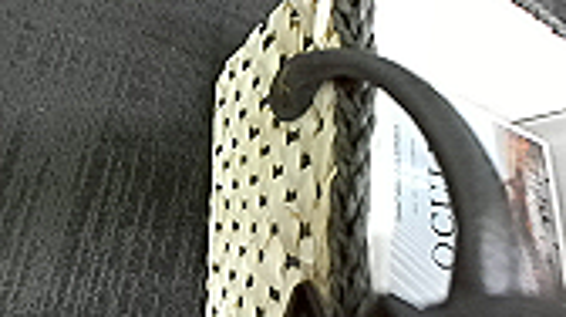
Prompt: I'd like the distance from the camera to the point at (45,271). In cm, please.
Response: approx. 25.6 cm

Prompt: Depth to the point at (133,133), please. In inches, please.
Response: approx. 11.8 in

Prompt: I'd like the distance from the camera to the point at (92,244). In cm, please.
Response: approx. 27.4 cm

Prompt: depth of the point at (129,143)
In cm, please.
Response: approx. 29.7 cm

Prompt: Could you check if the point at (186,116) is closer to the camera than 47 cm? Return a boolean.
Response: true

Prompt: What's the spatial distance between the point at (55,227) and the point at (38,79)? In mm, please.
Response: approx. 133 mm

